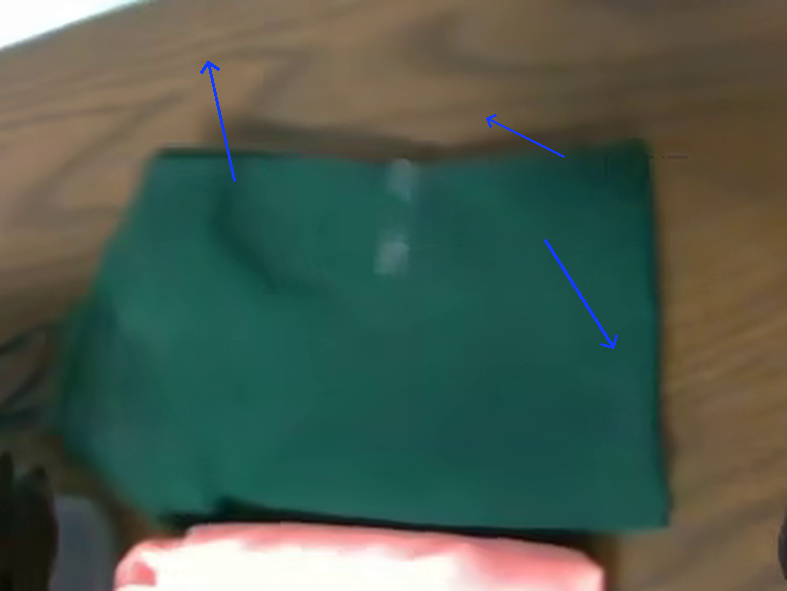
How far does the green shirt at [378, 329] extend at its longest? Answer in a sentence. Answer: I'd guess 10.2 inches.
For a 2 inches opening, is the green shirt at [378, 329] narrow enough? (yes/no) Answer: No
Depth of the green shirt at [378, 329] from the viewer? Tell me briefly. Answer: Somewhere near 12.0 inches.
